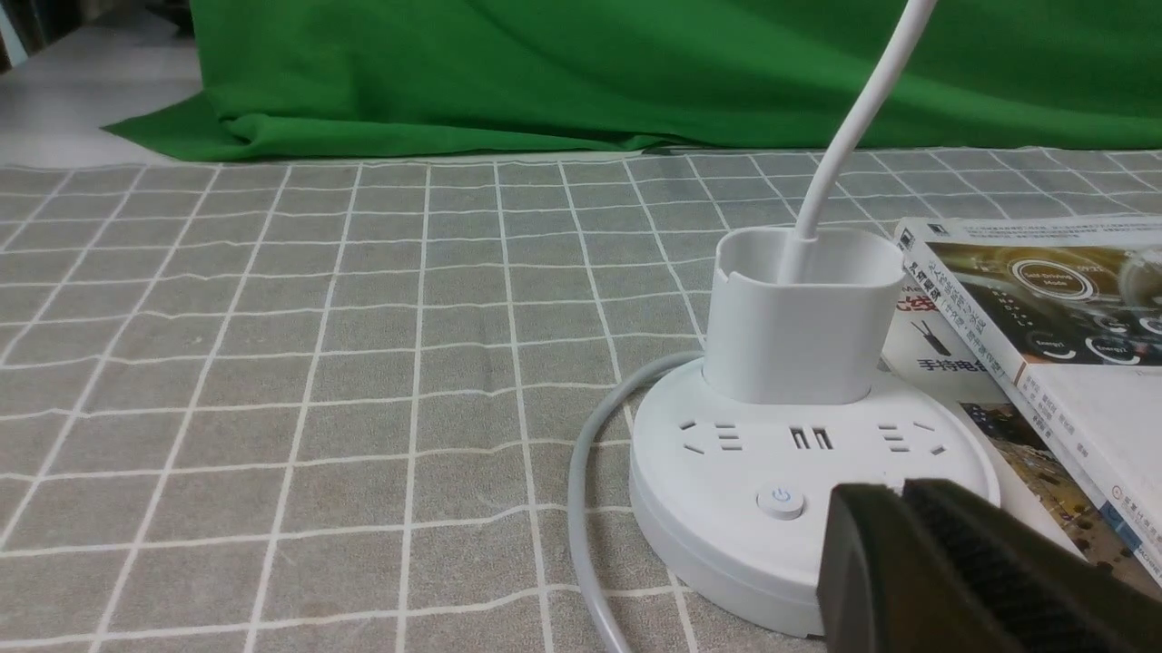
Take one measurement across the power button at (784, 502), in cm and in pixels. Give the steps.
Physical size ≈ 1.5 cm
Opposite edges: (760, 490), (802, 511)
Apparent size = √((802 − 760)² + (511 − 490)²) = 47 px
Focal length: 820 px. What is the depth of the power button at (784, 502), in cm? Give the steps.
Depth = focal length × physical size / apparent size = 820 × 1.5 / 47 = 26.2 cm
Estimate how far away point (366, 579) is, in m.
0.287
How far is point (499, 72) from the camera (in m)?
0.610
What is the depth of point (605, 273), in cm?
47.0
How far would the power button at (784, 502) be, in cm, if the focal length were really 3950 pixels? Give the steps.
Depth = focal length × physical size / apparent size = 3950 × 1.5 / 47 = 126.1 cm
